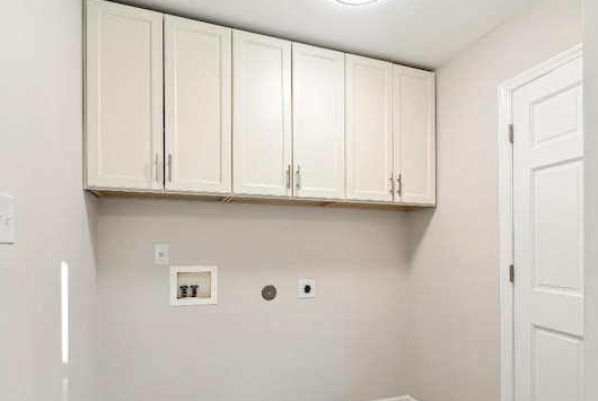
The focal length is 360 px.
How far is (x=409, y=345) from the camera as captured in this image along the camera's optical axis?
2816 mm

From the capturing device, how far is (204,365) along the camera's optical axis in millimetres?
2276

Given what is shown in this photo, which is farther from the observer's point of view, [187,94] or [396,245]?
[396,245]

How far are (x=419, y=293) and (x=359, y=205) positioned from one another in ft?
2.78

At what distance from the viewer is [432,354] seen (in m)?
2.58

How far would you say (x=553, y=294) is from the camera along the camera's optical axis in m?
1.82

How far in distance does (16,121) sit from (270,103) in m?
1.38

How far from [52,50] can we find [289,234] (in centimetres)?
167

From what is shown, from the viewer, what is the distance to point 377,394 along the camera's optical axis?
8.82 feet

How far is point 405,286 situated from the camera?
2.85 meters

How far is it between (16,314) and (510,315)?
2.27 metres

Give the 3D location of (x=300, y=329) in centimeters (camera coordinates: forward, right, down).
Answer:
(253, 1, 92)

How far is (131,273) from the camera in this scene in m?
2.17

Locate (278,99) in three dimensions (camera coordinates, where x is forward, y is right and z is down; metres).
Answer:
(2.22, -0.13, -0.61)

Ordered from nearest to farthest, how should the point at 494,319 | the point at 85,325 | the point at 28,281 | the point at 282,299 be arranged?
the point at 28,281 < the point at 85,325 < the point at 494,319 < the point at 282,299

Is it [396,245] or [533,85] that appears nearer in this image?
[533,85]

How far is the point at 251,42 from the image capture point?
2174 mm

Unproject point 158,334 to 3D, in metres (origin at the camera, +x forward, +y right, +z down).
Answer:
(2.20, -0.87, 0.83)

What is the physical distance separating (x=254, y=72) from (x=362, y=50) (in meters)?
0.79

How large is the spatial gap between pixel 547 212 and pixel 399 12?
1342mm

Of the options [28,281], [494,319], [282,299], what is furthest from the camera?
[282,299]

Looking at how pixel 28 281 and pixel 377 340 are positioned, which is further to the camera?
pixel 377 340

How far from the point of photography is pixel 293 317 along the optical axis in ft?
8.26
